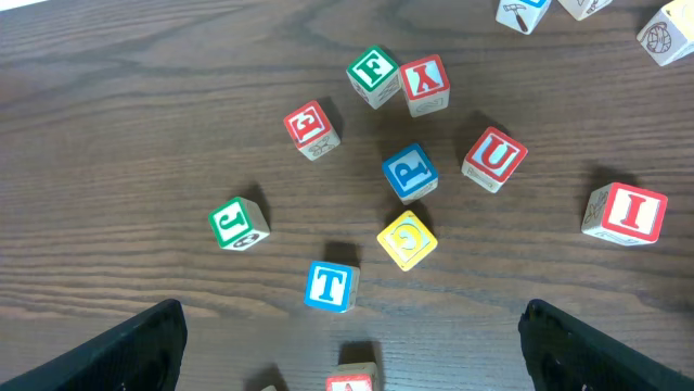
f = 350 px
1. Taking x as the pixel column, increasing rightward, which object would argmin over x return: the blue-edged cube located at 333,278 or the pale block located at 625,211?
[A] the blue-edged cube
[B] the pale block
[A] the blue-edged cube
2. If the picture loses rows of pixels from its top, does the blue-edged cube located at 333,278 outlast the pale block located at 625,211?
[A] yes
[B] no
[A] yes
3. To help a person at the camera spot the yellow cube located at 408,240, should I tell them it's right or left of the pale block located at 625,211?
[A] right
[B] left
[B] left
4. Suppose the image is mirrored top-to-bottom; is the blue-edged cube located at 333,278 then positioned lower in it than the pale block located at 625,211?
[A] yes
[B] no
[B] no
